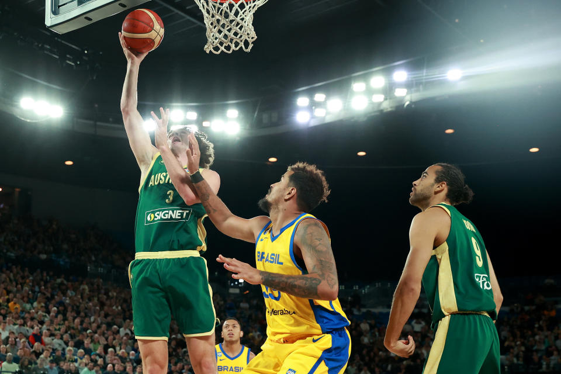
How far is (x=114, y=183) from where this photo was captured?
72.2 feet

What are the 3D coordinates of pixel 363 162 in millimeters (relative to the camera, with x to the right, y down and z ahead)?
(2732, -801, 18562)

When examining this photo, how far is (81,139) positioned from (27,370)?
8292 mm

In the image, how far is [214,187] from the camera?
4332mm

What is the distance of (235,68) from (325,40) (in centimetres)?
304

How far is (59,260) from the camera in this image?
1630 cm

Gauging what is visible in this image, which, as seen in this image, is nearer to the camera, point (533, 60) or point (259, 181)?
point (533, 60)

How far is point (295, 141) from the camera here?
16781mm

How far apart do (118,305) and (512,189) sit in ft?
44.2

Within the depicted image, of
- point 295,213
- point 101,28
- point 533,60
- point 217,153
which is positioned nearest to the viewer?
point 295,213

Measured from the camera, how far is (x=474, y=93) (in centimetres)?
1355

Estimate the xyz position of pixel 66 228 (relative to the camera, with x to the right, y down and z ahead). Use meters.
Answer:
(-7.53, 1.47, 19.81)

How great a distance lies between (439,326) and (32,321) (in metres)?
11.1

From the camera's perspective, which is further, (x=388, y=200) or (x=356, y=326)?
(x=388, y=200)

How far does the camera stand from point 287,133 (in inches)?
640

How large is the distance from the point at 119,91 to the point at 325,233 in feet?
49.9

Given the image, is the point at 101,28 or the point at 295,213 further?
the point at 101,28

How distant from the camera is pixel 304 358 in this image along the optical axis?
10.8 ft

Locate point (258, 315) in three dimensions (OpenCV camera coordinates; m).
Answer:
(-0.72, 4.12, 18.05)

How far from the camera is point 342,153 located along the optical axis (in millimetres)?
17719

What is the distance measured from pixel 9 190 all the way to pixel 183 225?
18424 millimetres

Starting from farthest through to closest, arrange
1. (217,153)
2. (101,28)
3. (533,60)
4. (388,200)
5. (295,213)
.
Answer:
(388,200), (217,153), (101,28), (533,60), (295,213)

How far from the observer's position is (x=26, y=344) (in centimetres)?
1097
